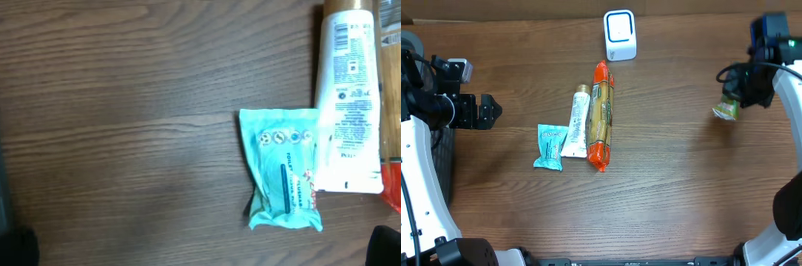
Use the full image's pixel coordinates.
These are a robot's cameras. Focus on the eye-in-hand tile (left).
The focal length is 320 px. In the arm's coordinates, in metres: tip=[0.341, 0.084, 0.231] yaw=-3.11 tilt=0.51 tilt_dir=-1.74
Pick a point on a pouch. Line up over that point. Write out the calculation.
Pouch: at (283, 169)
Spot straight below the gripper: (171, 173)
Offset right in the picture ≈ 0.112 m
Offset up in the picture ≈ 0.005 m
Picture right, in the arm's axes = (cos(yaw), sin(yaw)) = (cos(-3.11), sin(-3.11)) = (-1.000, -0.032)
Picture up, in the arm's axes = (-sin(yaw), cos(yaw)) = (0.032, -1.000)
Move = offset right * picture right + offset up * picture up = 0.112 * (-1.000, -0.032) + 0.005 * (0.032, -1.000) = (-0.112, -0.009) m
Goal = tip + move = (0.341, 0.084) + (-0.112, -0.009) = (0.229, 0.075) m
Length of the move = sqrt((-0.112)^2 + (-0.009)^2) = 0.112 m
Lined up to begin with (within 0.02 m)? 0.112 >= 0.02, so no
